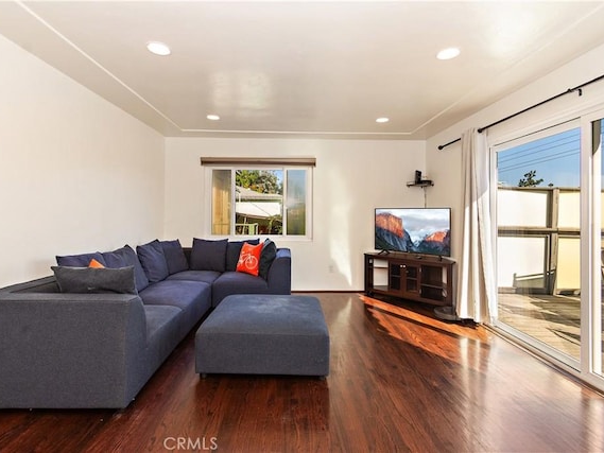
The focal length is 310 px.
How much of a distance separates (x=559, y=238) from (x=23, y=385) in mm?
3923

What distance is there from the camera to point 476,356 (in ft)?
8.63

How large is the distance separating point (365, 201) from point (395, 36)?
293 centimetres

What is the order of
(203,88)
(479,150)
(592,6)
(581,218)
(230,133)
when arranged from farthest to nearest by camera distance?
1. (230,133)
2. (479,150)
3. (203,88)
4. (581,218)
5. (592,6)

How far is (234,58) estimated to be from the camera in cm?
228

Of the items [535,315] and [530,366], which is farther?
[535,315]

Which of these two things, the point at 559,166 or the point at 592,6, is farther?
the point at 559,166

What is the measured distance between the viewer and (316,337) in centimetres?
212

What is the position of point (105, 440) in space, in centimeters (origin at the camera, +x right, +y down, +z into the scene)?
(-101, 110, 153)

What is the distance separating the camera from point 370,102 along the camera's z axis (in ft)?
10.5

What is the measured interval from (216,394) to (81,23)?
97.5 inches

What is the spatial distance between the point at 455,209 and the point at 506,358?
1869mm

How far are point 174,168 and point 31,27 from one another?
2.82 m

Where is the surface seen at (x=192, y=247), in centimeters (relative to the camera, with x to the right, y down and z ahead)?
(-152, 30, 421)

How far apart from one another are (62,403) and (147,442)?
24.3 inches

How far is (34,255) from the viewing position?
2184mm

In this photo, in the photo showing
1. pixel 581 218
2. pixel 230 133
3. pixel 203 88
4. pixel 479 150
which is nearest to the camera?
pixel 581 218

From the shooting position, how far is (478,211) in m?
3.31

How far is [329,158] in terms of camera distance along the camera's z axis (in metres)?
4.71

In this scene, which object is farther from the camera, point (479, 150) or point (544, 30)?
point (479, 150)

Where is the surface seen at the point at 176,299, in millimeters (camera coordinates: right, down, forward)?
(-1123, 655, 2701)

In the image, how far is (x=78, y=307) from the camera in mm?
1703

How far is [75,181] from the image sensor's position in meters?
2.64
